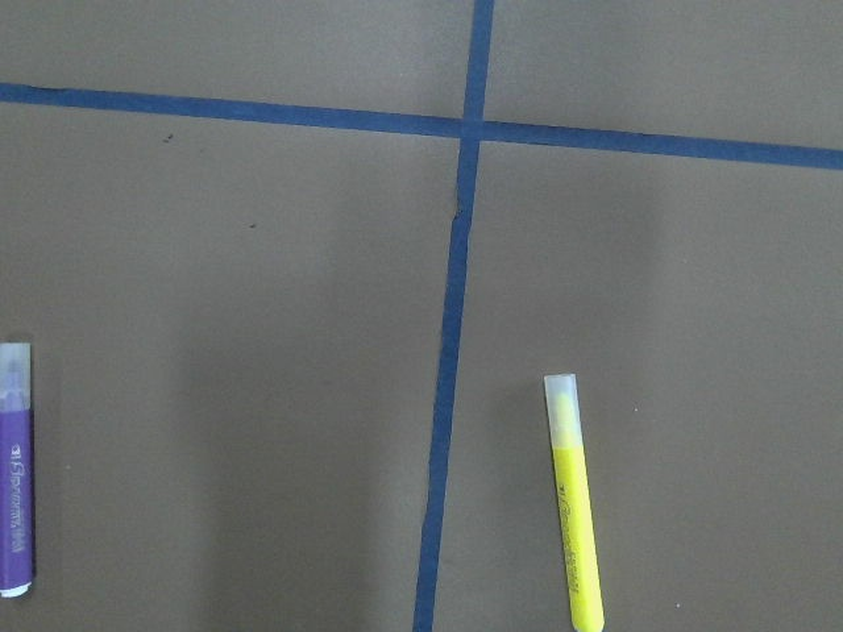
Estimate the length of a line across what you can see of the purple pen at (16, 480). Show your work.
True size ≈ 13.2 cm
Edges: (16, 344), (16, 595)
Size in pixels = 595 − 344 = 251 px
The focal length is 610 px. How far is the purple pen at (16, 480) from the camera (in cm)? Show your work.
Distance = focal length × true size ÷ size in pixels = 610 × 13.2 ÷ 251 = 32.1 cm
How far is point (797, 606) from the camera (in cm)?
31.3
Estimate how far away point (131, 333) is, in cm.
32.6
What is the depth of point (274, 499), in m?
0.323
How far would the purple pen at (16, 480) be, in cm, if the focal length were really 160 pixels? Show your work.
Distance = focal length × true size ÷ size in pixels = 160 × 13.2 ÷ 251 = 8.4 cm
